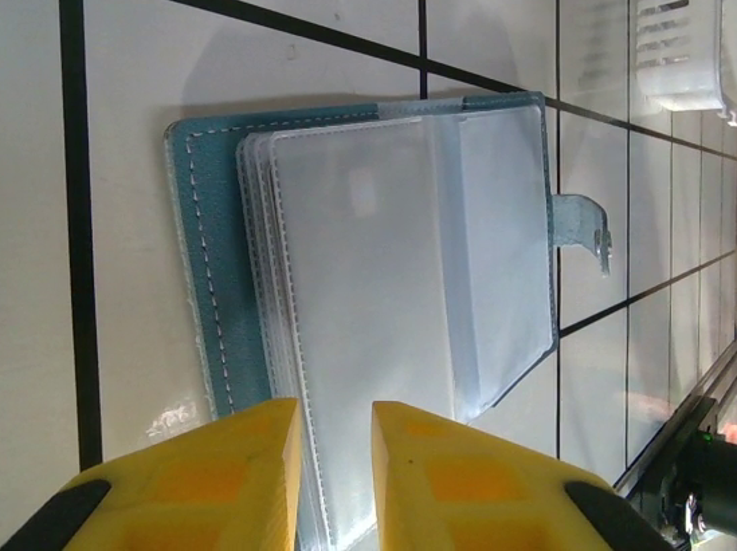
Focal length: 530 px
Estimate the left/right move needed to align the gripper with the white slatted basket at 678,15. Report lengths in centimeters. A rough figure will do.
19 right
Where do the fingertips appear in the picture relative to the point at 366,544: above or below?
above
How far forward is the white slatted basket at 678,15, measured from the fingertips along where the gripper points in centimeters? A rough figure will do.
24
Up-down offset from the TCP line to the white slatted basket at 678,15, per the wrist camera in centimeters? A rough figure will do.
5 up
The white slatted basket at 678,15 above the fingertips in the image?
yes
